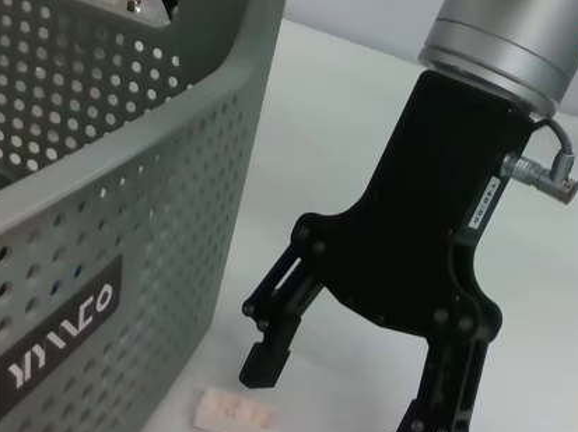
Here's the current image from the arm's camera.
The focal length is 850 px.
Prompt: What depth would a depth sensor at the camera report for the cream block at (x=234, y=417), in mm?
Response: about 354 millimeters

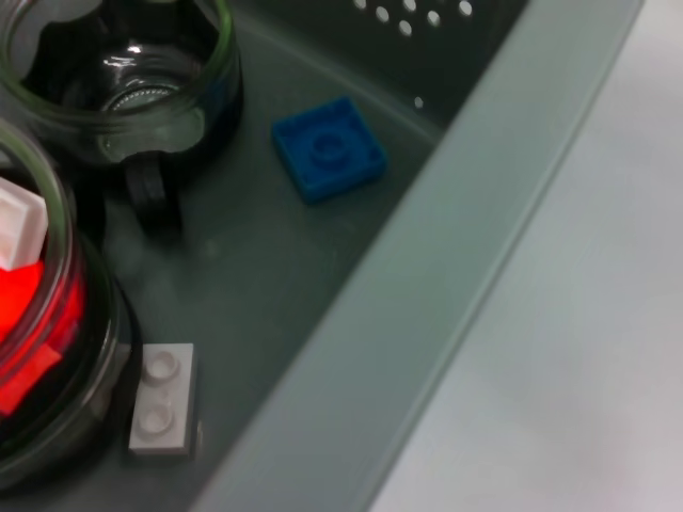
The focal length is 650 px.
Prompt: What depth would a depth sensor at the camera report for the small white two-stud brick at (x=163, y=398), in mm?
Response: about 193 millimeters

